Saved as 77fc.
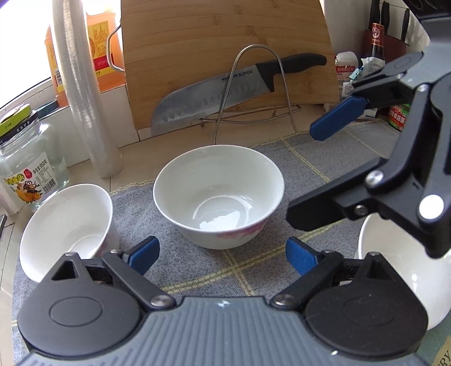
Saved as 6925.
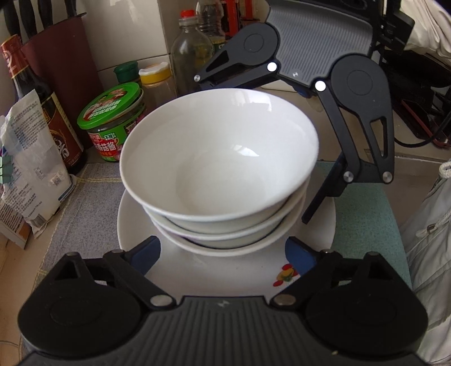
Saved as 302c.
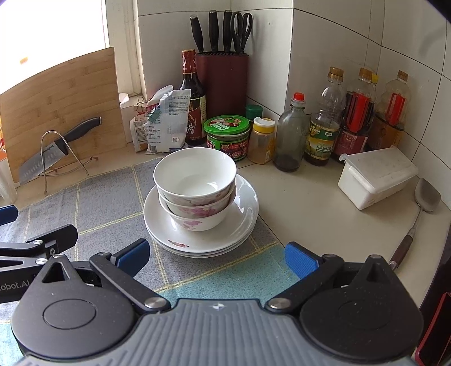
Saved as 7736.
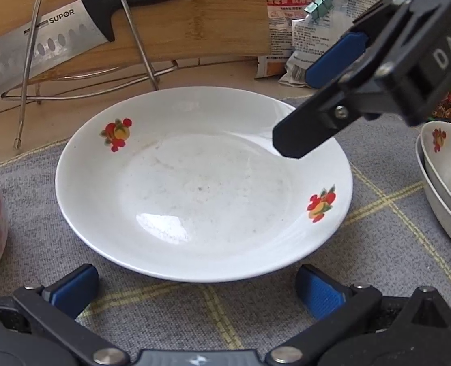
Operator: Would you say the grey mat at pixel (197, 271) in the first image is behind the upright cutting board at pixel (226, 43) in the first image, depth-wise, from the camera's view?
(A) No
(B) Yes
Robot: A
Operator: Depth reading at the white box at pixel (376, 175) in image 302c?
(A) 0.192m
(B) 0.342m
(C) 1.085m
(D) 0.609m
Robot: B
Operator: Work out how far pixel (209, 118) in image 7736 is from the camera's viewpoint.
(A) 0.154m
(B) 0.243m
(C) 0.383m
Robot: B
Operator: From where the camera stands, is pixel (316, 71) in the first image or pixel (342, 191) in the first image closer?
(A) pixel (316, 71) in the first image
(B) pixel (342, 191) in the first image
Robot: B
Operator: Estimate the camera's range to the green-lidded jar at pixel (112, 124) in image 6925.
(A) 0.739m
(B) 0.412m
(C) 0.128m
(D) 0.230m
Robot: D
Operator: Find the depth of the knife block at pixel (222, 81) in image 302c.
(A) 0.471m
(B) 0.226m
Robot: A
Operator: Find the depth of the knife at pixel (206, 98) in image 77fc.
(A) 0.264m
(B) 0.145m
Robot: A
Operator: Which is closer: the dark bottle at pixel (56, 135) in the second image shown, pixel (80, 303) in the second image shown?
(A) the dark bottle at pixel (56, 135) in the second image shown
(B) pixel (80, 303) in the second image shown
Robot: B
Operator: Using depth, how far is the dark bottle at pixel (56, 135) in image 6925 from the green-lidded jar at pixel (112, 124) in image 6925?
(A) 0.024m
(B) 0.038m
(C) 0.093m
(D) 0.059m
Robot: C
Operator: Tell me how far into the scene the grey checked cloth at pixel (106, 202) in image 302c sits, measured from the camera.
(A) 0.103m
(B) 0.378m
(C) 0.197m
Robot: B
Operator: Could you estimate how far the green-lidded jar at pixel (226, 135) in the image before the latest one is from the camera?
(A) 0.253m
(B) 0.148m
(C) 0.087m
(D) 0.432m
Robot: D
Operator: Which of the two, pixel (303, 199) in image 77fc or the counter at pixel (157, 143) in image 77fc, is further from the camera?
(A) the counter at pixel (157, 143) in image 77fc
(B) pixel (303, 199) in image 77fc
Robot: A
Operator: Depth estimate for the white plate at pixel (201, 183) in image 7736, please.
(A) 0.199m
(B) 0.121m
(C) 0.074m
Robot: A
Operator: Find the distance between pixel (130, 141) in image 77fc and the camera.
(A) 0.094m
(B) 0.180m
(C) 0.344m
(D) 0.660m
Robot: C
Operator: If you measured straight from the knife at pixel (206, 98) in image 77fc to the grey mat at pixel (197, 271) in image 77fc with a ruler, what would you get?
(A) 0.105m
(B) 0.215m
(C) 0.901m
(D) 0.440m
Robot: B
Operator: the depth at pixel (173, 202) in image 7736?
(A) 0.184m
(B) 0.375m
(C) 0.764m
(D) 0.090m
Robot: A
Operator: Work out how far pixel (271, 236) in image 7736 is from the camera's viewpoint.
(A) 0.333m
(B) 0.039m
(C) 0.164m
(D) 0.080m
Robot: C
